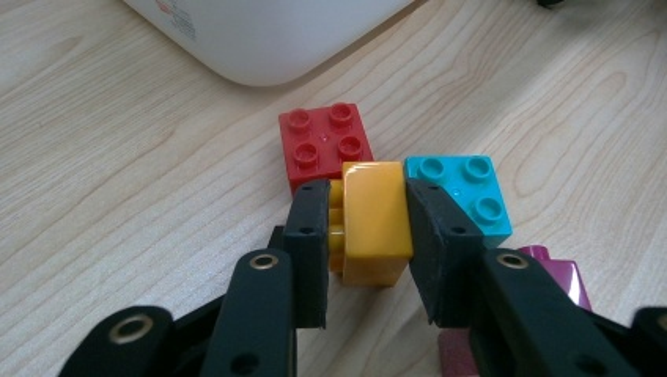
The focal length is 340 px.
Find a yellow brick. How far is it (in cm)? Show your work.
Location: (378, 241)
Edges: (345, 223), (408, 223)
Span in the image = 408 − 345 = 63 px
Real span ≈ 1.6 cm
Distance = focal length × real span ÷ span in the image = 340 × 1.6 ÷ 63 = 8.6 cm
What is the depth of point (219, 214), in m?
0.133
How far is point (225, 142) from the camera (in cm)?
15.1
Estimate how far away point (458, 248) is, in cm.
7.1
